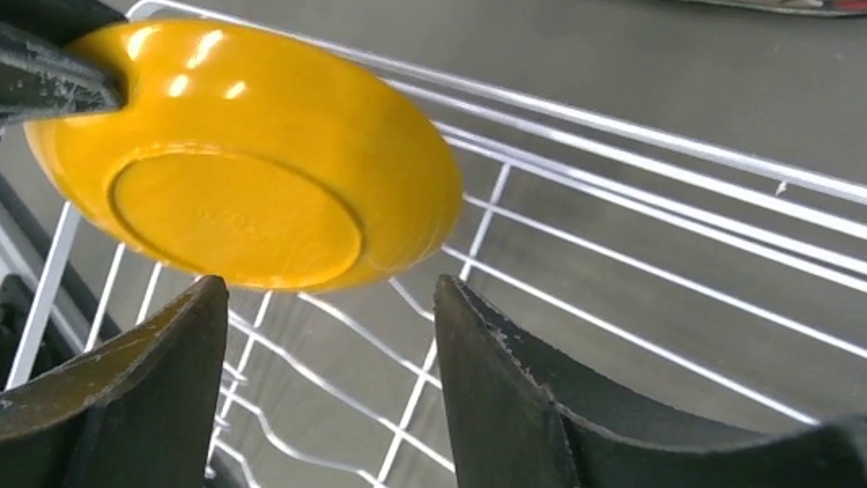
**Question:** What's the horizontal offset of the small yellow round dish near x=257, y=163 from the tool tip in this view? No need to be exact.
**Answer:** I'd say 2 centimeters left.

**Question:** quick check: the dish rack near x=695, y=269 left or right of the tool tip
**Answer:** Right.

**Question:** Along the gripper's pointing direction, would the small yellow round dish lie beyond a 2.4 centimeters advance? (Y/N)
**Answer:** Y

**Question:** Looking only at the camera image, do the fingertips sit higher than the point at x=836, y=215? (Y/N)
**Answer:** N.

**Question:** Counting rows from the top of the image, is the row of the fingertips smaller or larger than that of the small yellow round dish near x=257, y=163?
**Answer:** The row number is larger for the fingertips.

